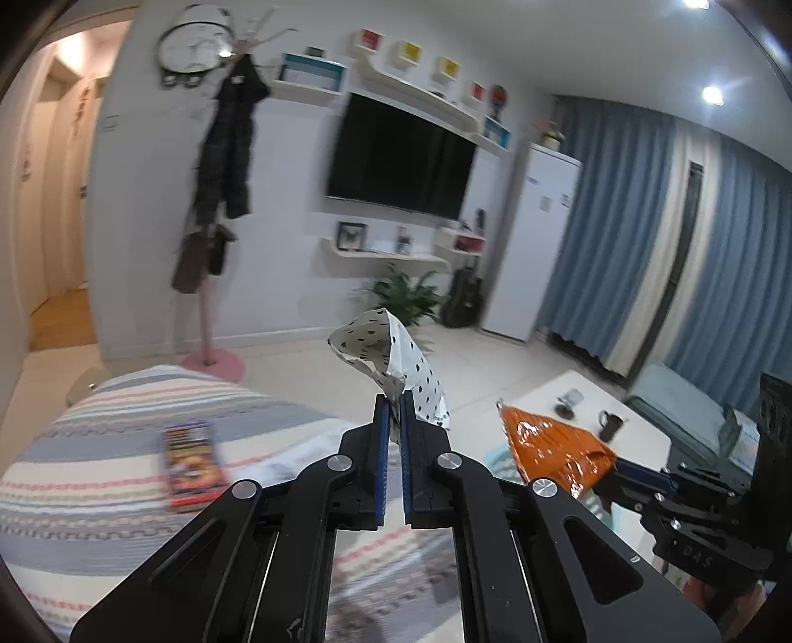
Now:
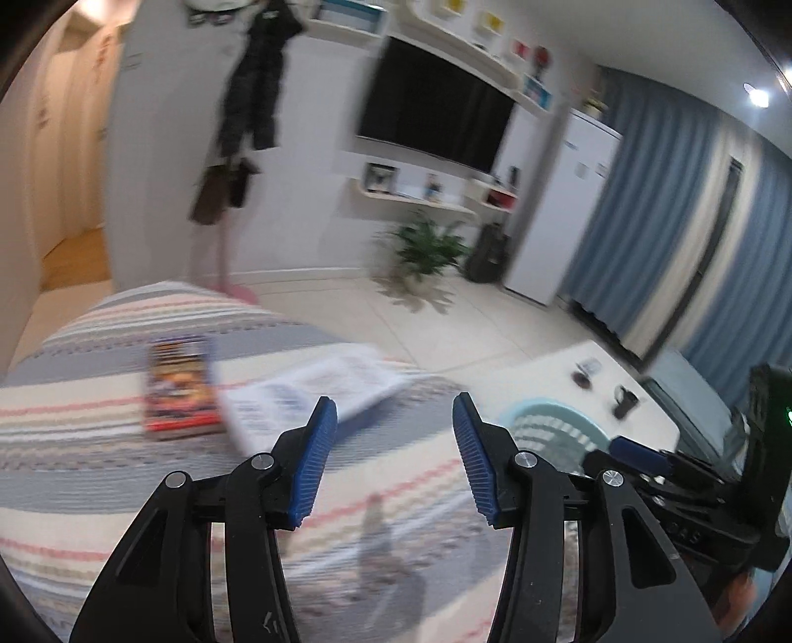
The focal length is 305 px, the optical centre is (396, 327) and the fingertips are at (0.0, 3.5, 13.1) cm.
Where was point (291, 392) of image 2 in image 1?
[286, 468]
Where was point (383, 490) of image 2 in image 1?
[347, 553]
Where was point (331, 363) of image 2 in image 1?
[315, 440]
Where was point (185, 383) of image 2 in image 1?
[197, 464]
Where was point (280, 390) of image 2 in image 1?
[278, 468]
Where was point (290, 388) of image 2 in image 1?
[285, 465]
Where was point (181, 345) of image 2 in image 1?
[189, 431]
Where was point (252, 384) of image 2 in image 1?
[254, 464]
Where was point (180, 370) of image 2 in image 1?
[191, 454]
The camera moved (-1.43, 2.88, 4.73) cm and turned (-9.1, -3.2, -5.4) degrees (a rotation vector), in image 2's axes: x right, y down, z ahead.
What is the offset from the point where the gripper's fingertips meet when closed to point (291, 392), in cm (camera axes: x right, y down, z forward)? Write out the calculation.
Same point in image 1: (286, 468)
Lens distortion: too large to triangulate
Estimated depth ≈ 19.1 cm
Right of the camera ≈ -7.0 cm
Down from the camera ≈ 4.3 cm
From the fingertips = (right, down, depth) − fingertips = (-7.0, 4.3, 19.1) − (0.0, 3.5, 13.1) = (-7.0, 0.8, 6.0) cm
Would closing now pinch that exact spot? no
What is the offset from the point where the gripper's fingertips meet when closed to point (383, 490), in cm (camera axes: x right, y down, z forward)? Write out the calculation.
Same point in image 1: (347, 553)
Lens distortion: too large to triangulate
Estimated depth ≈ 19.7 cm
Right of the camera ≈ -1.0 cm
Down from the camera ≈ 11.8 cm
From the fingertips = (right, down, depth) − fingertips = (-1.0, 11.8, 19.7) − (0.0, 3.5, 13.1) = (-1.0, 8.3, 6.6) cm
Would closing now pinch that exact spot? no
